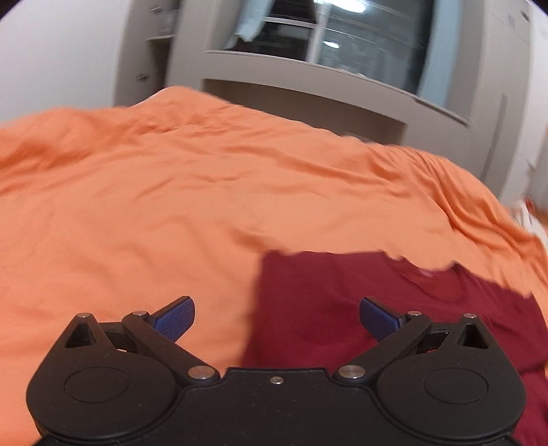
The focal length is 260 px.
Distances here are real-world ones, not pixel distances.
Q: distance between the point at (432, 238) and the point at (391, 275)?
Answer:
roughly 9.6 inches
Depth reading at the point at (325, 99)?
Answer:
roughly 58.6 inches
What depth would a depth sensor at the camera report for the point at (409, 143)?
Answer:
roughly 57.1 inches
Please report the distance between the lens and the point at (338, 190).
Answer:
roughly 23.4 inches
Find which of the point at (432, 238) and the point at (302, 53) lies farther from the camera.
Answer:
the point at (302, 53)
